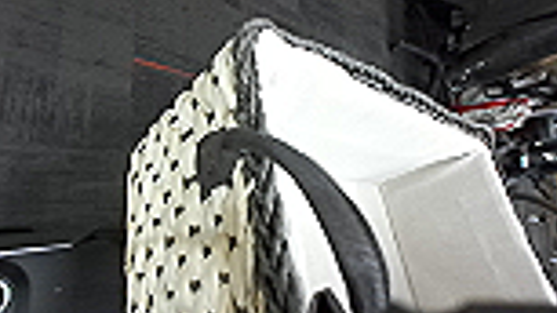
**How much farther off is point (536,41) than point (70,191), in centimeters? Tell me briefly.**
Behind point (70,191), at a greater camera distance, sits point (536,41), by 53.7 cm.

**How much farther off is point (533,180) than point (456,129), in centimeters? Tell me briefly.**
Behind point (456,129), at a greater camera distance, sits point (533,180), by 178.3 cm.

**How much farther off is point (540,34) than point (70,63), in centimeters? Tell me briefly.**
Behind point (70,63), at a greater camera distance, sits point (540,34), by 48.0 cm.

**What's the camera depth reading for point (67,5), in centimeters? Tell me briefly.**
Point (67,5) is at a depth of 77.0 cm.

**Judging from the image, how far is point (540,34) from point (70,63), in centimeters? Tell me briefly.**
In the real scene, point (540,34) and point (70,63) are separated by 156.8 cm, point to point.

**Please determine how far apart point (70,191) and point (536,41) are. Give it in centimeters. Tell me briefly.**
The real-world distance between point (70,191) and point (536,41) is approximately 164.3 cm.

